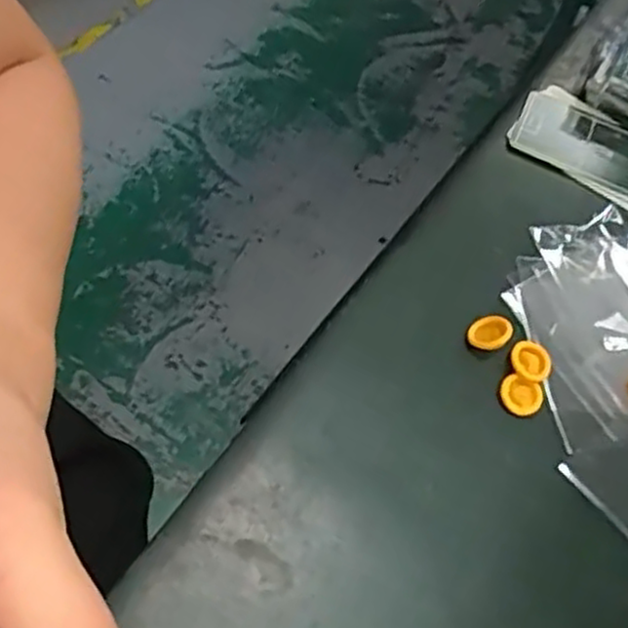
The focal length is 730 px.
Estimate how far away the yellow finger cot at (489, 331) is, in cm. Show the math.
Edge pixels: (465, 333), (513, 333)
Physical size: about 2.4 cm
Size in pixels = 513 - 465 = 48 px
Depth = focal length * physical size / size in pixels = 730 * 2.4 / 48 = 36.5 cm
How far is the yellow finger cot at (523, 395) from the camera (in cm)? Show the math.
Edge pixels: (498, 395), (544, 395)
Physical size: about 2.2 cm
Size in pixels = 544 - 498 = 46 px
Depth = focal length * physical size / size in pixels = 730 * 2.2 / 46 = 34.9 cm
